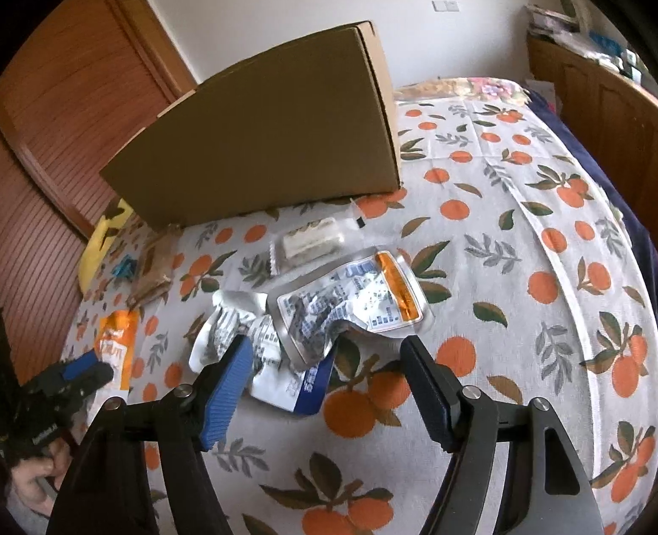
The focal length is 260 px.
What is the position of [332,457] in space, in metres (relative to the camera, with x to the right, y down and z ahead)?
(0.002, 0.091, 0.101)

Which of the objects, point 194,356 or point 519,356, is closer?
point 519,356

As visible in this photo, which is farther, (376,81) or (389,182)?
(389,182)

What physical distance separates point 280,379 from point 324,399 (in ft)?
0.082

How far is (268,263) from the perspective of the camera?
19.1cm

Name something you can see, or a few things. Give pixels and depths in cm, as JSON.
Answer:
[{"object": "cardboard box", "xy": [264, 142], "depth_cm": 16.7}, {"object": "crumpled silver foil pouch", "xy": [349, 304], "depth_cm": 13.0}]

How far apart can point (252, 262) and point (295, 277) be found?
4.5 cm

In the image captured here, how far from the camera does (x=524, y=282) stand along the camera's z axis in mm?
118

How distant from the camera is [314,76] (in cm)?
12.2

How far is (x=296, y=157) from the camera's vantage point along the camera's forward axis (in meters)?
0.176

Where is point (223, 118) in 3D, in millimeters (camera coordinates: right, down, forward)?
(-73, -104, 150)

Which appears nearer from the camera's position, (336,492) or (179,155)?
(336,492)

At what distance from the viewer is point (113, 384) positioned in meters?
0.154

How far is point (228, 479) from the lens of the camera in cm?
10.3

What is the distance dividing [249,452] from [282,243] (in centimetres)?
13.5

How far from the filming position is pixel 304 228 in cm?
17.8

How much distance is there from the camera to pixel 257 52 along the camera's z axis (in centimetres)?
139.1

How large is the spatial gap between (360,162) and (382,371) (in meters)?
0.135
